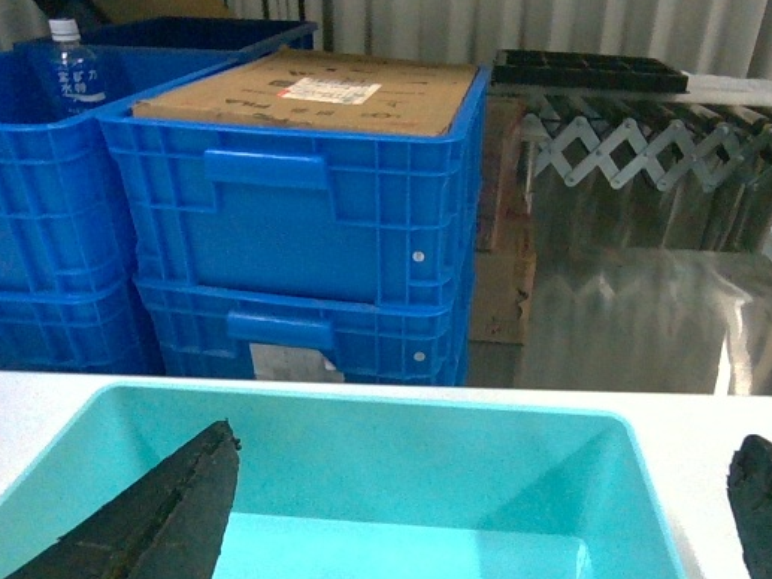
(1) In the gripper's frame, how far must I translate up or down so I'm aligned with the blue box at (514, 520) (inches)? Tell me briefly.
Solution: Go 9.4 in down.
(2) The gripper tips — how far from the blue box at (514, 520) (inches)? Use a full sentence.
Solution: The blue box at (514, 520) is located 12.2 in from the end effector's fingertips.
